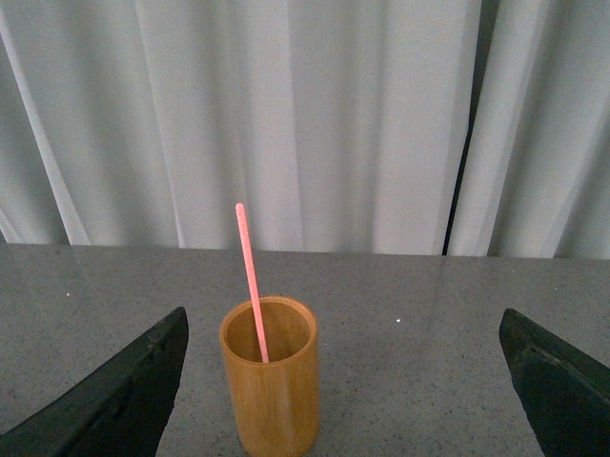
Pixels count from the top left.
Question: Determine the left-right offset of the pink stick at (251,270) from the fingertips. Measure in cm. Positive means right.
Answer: -5.6

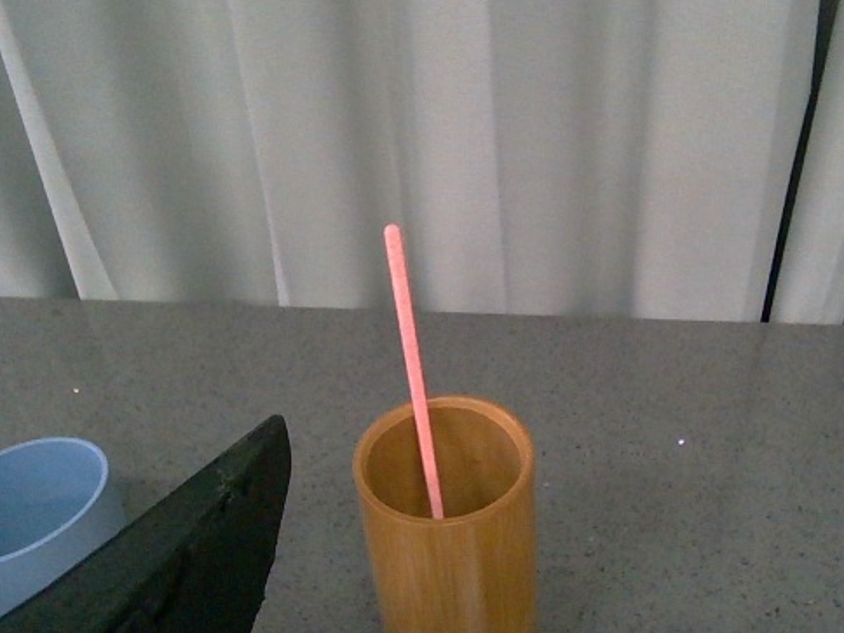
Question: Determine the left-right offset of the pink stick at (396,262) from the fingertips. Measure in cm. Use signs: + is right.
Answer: -5.5

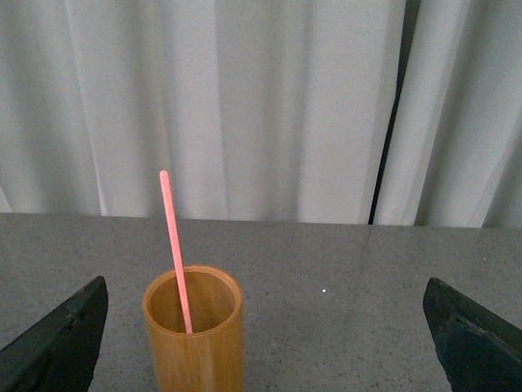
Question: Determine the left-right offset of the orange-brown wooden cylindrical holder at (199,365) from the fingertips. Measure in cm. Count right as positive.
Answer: -2.9

